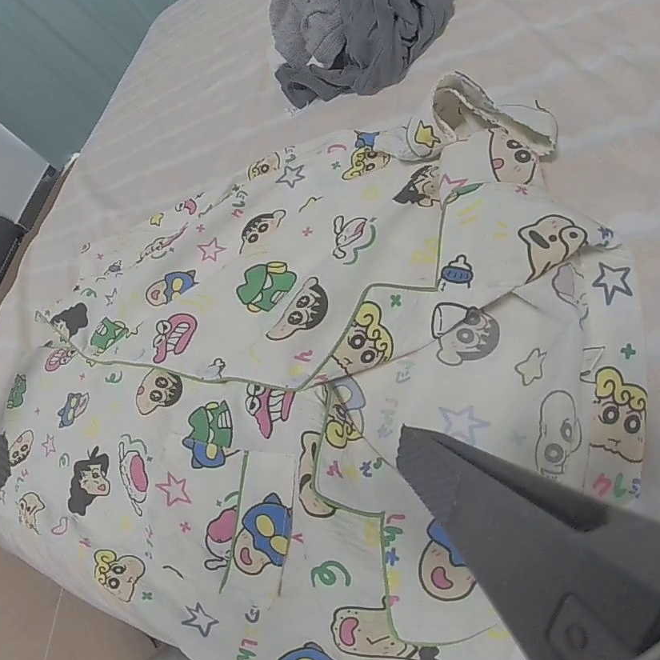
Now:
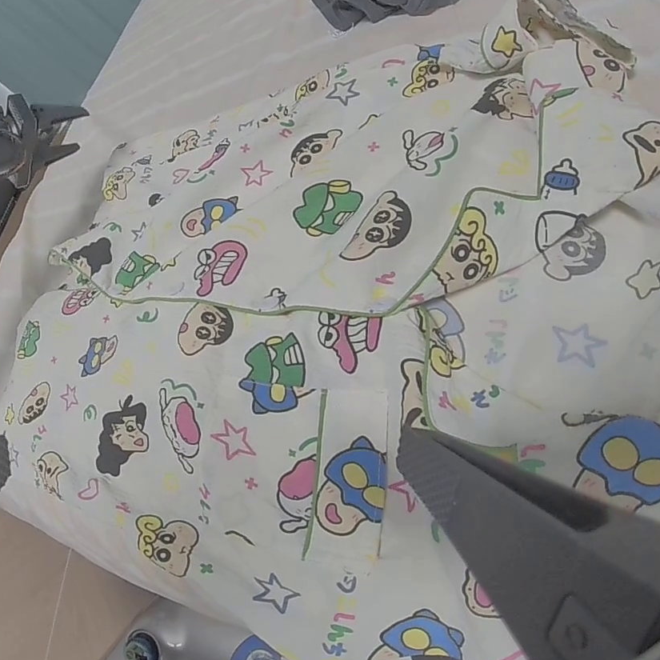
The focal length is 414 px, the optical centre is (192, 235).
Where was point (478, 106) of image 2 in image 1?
[399, 195]
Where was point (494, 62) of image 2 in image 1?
[418, 152]
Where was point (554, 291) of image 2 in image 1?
[444, 375]
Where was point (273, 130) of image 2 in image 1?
[227, 210]
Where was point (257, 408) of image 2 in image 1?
[194, 463]
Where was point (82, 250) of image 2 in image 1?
[62, 313]
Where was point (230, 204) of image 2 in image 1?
[189, 277]
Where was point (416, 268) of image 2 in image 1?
[325, 350]
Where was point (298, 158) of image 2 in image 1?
[247, 237]
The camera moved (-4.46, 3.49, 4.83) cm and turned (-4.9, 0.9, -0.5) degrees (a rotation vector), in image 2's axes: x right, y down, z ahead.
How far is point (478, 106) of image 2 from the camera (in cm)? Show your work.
In image 1: (399, 195)
Lens distortion: too large to triangulate
Depth by eye ≈ 24.3 cm
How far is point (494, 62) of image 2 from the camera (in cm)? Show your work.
In image 1: (418, 152)
Lens distortion: too large to triangulate
Depth by eye ≈ 23.8 cm
